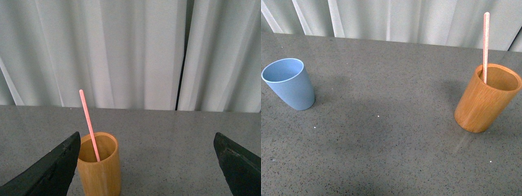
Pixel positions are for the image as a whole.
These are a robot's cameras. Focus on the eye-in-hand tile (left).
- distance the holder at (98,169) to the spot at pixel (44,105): 54.5 centimetres
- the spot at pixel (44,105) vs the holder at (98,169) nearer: The holder at (98,169)
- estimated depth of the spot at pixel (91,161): 33.2 centimetres
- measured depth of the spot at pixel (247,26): 45.1 centimetres
